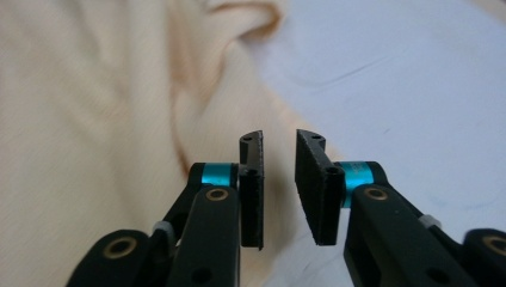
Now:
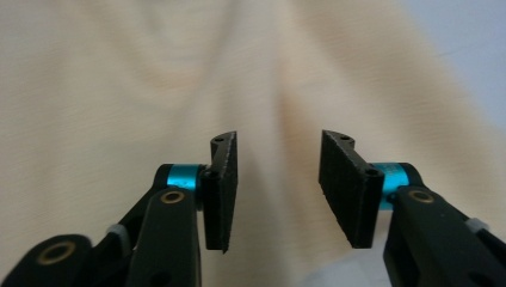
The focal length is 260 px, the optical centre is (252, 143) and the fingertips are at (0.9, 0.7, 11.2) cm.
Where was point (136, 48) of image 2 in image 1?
[74, 71]
